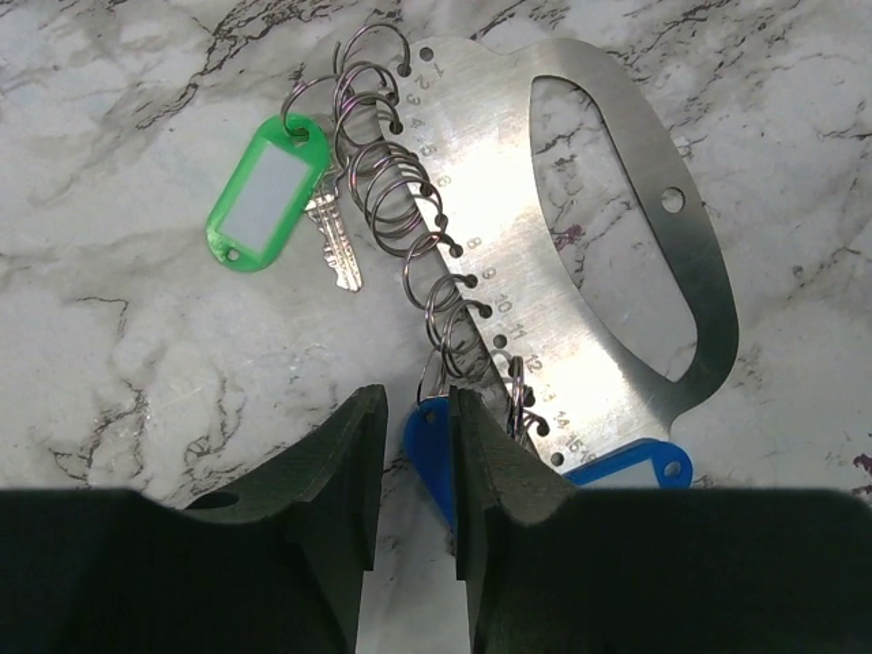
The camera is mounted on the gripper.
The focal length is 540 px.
Tell me if the green-tagged key at pixel (255, 214) is wider than 10mm. -> Yes
Give an estimate of the overall length of the green-tagged key at pixel (255, 214). -> 49mm
Give me the range from the camera to the green-tagged key at pixel (255, 214). -> 156mm
